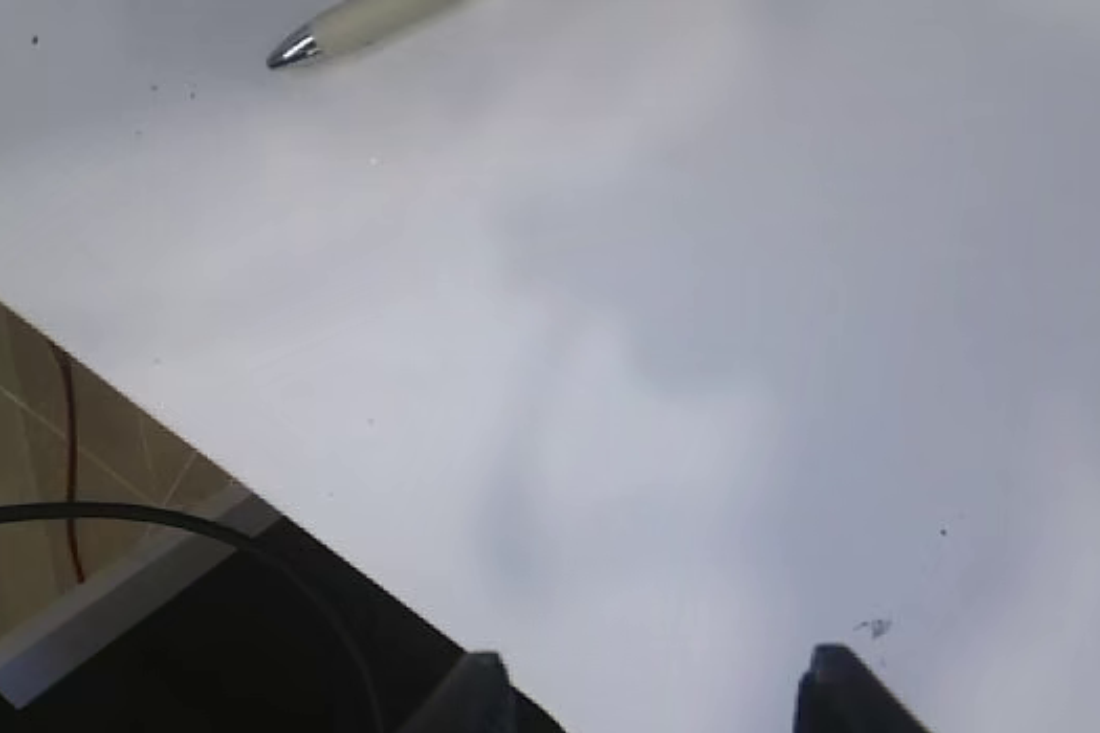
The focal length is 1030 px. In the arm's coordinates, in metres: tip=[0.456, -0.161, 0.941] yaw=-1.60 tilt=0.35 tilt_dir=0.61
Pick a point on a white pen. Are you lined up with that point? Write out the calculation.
White pen: pixel (323, 36)
Spot straight below the gripper: (755, 474)
Offset right in the image ≈ -0.116 m
Offset up in the image ≈ 0.114 m
Image right, in the arm's axes = (cos(yaw), sin(yaw)) = (cos(-1.60), sin(-1.60)) = (-0.029, -1.000)
Image up, in the arm's axes = (-sin(yaw), cos(yaw)) = (1.000, -0.029)
Move = offset right * image right + offset up * image up = -0.116 * (-0.029, -1.000) + 0.114 * (1.000, -0.029) = (0.117, 0.113) m
New position = tip + move = (0.456, -0.161) + (0.117, 0.113) = (0.573, -0.048) m
Distance to move = sqrt(0.117^2 + 0.113^2) = 0.163 m
Lined up (within 0.02 m)? 0.163 >= 0.02, so no
